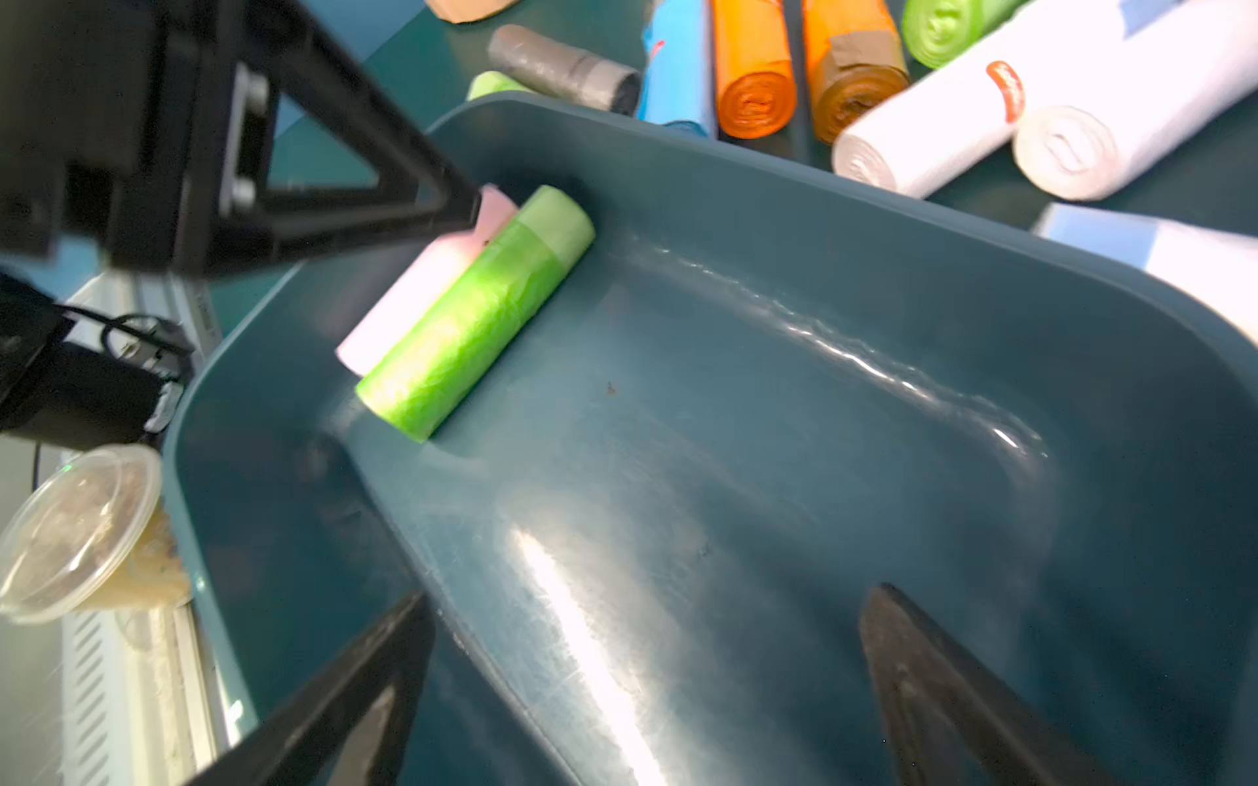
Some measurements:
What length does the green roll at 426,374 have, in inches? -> 5.8
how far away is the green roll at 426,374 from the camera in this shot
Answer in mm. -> 229
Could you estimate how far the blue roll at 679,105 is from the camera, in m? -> 0.257
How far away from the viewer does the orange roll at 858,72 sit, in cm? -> 22.5
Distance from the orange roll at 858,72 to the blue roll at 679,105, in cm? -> 9.4
